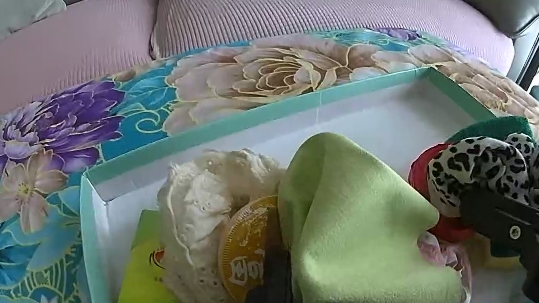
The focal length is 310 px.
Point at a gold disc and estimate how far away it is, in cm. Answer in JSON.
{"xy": [247, 249], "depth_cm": 10.8}
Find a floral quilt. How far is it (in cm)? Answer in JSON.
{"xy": [38, 159], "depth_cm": 19.5}
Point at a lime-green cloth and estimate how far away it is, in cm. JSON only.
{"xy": [358, 229], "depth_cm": 9.7}
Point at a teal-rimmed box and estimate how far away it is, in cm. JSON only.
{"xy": [208, 134], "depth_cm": 18.7}
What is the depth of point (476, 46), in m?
0.521
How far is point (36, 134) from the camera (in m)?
0.215
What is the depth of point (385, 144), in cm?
21.7
